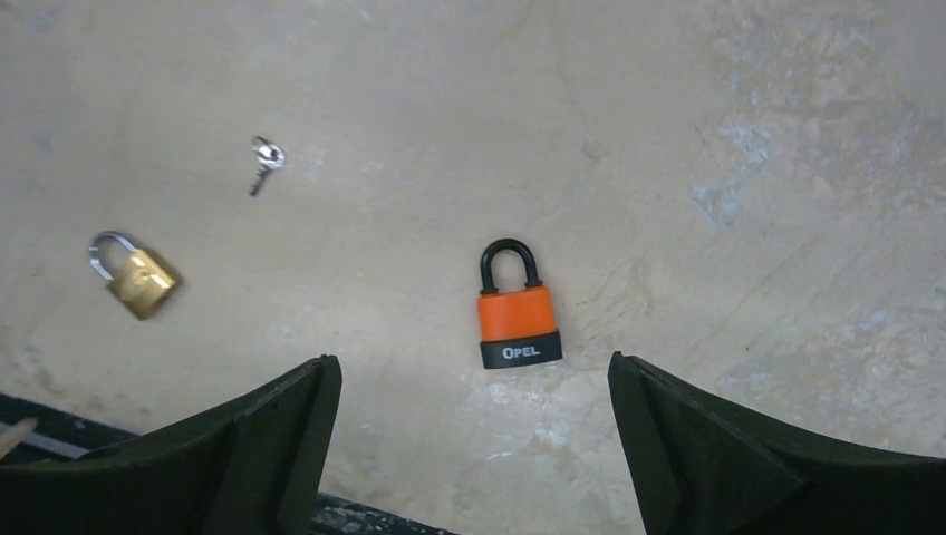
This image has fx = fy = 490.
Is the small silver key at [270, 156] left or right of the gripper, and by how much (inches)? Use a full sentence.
Measured left/right from the fingertips, the small silver key at [270, 156] sits 5.0 in to the left.
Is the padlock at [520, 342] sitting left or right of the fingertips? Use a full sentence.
In this image, the padlock at [520, 342] sits on the gripper's right.
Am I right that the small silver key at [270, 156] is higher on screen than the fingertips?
Yes.
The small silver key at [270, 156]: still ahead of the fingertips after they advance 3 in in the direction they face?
yes
